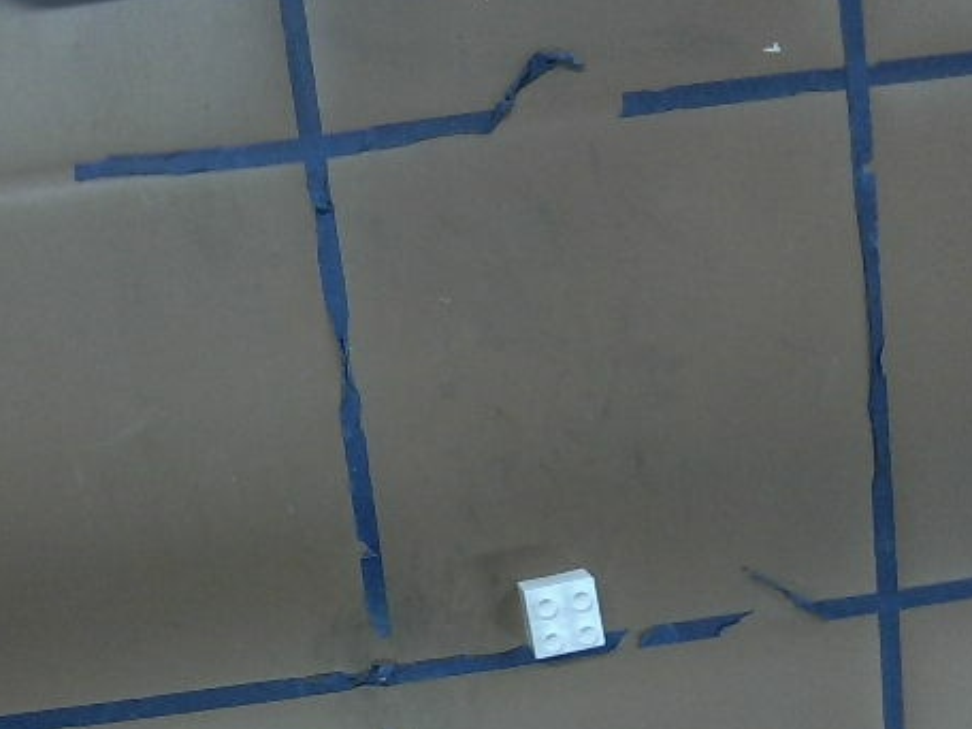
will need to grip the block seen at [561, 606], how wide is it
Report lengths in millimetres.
Around 32 mm across.
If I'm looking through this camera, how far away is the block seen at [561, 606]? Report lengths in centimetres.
Depth: 43.6 cm.
